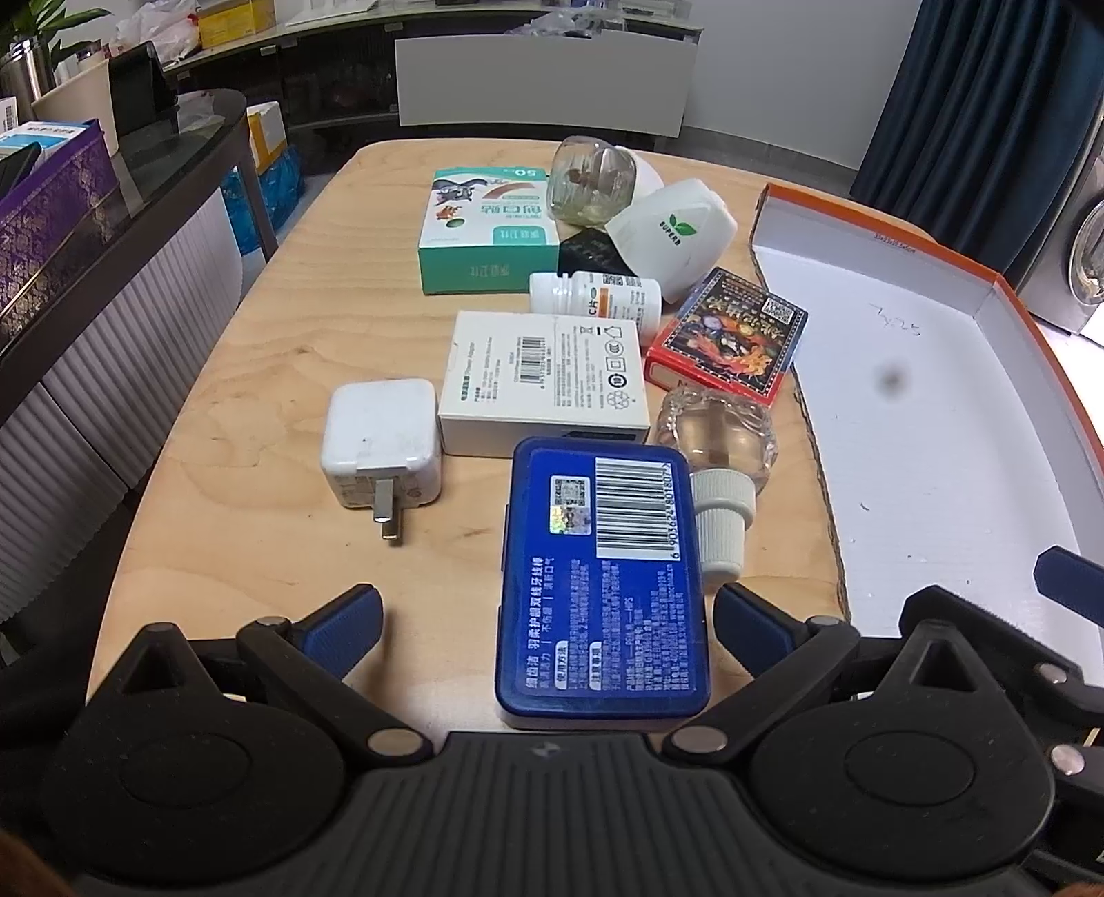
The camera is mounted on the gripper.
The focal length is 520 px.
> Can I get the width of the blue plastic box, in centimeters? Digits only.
5.5
